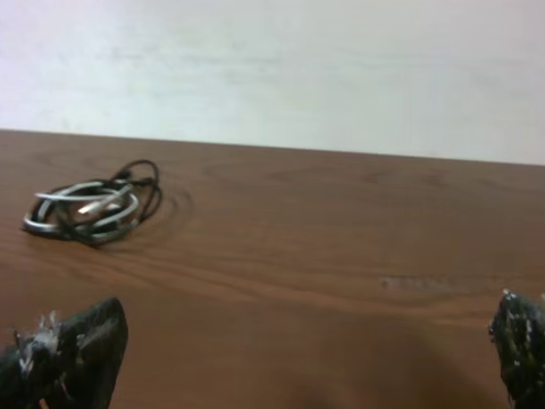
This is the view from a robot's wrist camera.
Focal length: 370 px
the camera and the spot at pixel (33, 315) more than 47 cm apart?
Nope.

Would you say the spot at pixel (319, 189) or the spot at pixel (209, 278) is farther from the camera?
The spot at pixel (319, 189).

From this vantage point, how far off is the spot at pixel (59, 151)?
63 cm.

Say the depth of the spot at pixel (422, 392).
25 cm.

